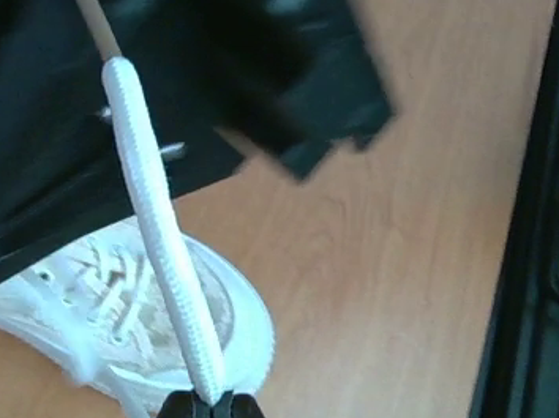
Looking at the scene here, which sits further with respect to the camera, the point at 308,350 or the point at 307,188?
the point at 307,188

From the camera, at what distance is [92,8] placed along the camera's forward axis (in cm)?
10.3

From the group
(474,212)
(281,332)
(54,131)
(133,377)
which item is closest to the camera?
(54,131)

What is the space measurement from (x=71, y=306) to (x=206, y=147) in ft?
0.602

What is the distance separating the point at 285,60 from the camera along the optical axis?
0.121 m

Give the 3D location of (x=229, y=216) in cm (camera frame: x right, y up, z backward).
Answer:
(-3.4, -0.5, -41.0)

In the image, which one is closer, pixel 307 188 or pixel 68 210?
pixel 68 210

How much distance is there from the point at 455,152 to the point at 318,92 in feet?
1.336

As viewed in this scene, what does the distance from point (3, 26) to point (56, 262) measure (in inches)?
7.49

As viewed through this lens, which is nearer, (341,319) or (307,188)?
(341,319)

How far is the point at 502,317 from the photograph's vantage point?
469mm

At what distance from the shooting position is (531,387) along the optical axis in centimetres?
45.1

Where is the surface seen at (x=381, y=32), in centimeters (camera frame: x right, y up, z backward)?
(8.4, 14.9, -53.2)

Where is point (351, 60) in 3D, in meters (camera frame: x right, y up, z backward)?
(0.014, 0.029, -0.121)

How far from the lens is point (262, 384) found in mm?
375

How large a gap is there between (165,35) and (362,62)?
39 mm

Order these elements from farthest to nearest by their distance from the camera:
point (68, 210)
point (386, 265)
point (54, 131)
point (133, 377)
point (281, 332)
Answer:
point (386, 265), point (281, 332), point (133, 377), point (68, 210), point (54, 131)

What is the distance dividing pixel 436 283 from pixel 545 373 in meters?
0.099

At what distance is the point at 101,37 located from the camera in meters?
0.103

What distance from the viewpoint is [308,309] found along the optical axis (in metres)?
0.407

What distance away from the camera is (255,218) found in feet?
1.367

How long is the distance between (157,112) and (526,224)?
438 mm

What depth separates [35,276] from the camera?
0.942 feet
